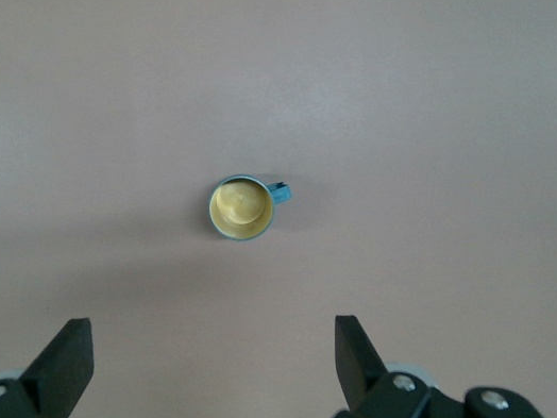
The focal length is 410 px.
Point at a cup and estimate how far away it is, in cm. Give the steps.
Pixel: (242, 203)
Opposite edges: (221, 234), (260, 182)
Size in the image = sqrt((260 - 221)^2 + (234 - 182)^2) = 65 px
Physical size ≈ 9.0 cm
Depth = focal length * physical size / size in the image = 410 * 9.0 / 65 = 56.8 cm
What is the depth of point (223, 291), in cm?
61.1
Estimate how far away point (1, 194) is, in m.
0.603
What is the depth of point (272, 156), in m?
0.600
